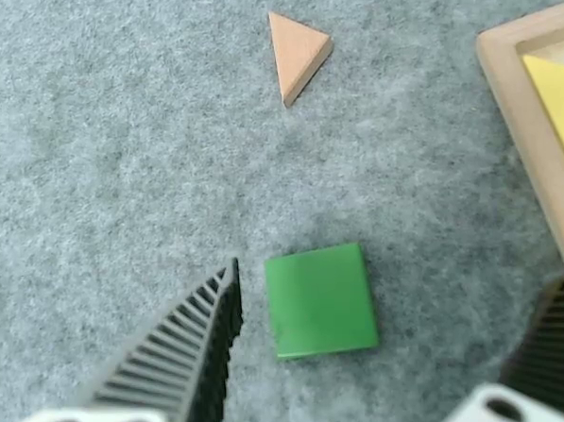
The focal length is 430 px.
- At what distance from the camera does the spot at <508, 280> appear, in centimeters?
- 13.6 centimeters.
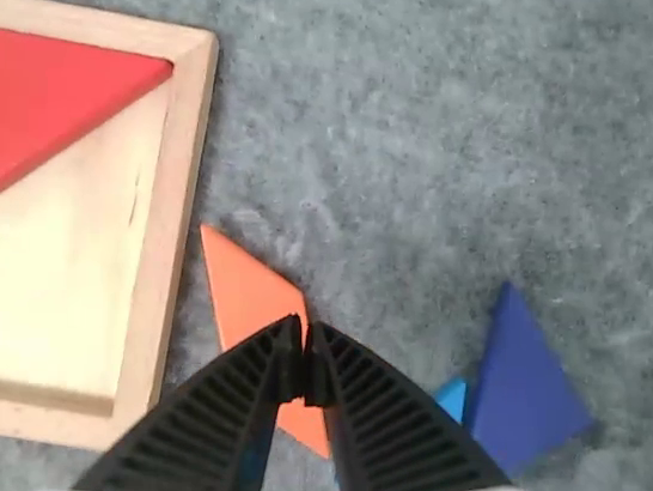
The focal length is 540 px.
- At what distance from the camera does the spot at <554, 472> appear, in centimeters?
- 16.2 centimeters.
